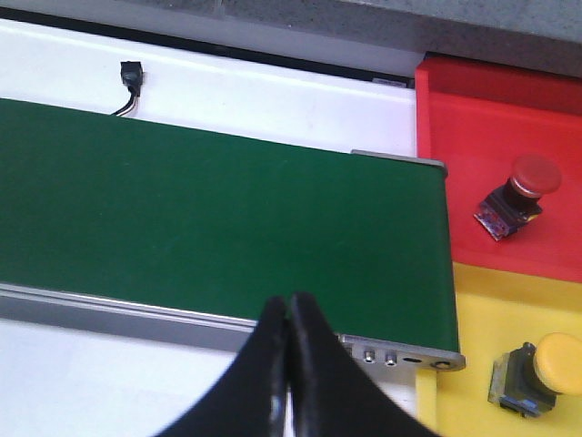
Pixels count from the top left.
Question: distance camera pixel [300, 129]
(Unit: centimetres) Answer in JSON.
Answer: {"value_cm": 46.2}

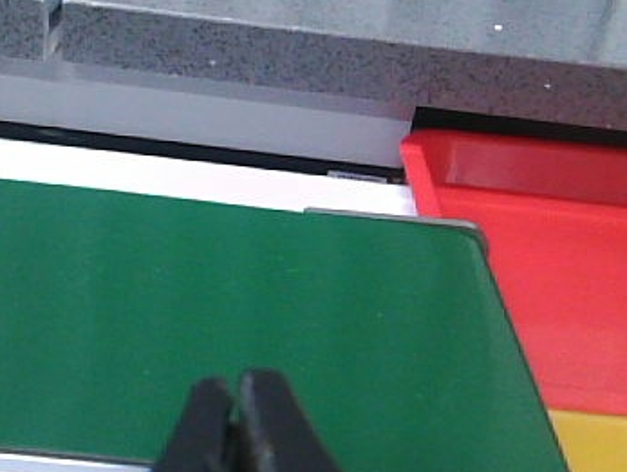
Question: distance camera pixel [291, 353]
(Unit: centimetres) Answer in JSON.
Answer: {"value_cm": 29.6}

